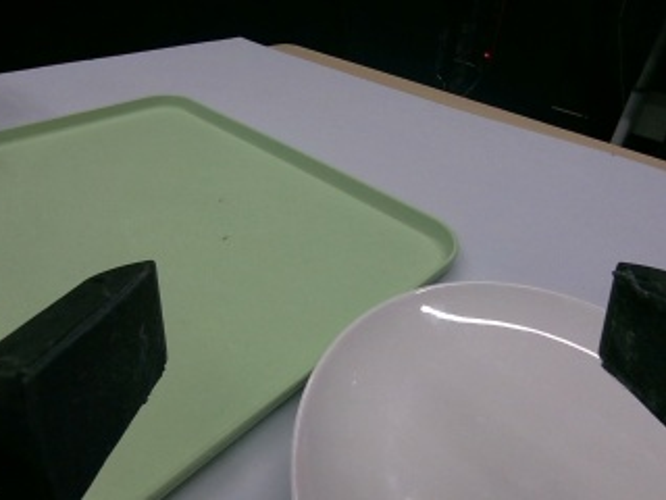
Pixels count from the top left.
the plate at pixel x=485, y=407 distance from viewpoint (mm): 201
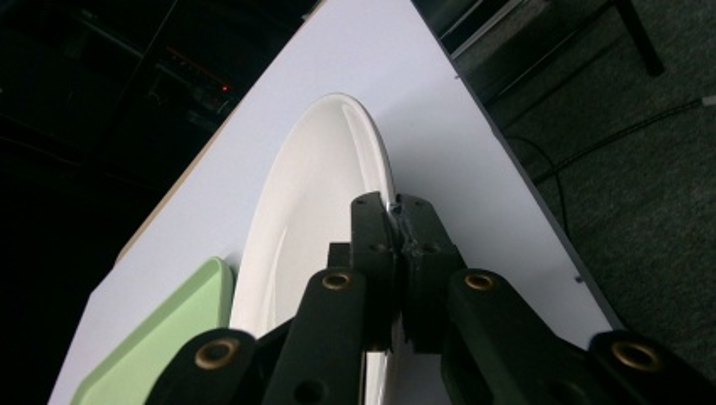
the tray at pixel x=168, y=336 distance from viewpoint (mm): 334
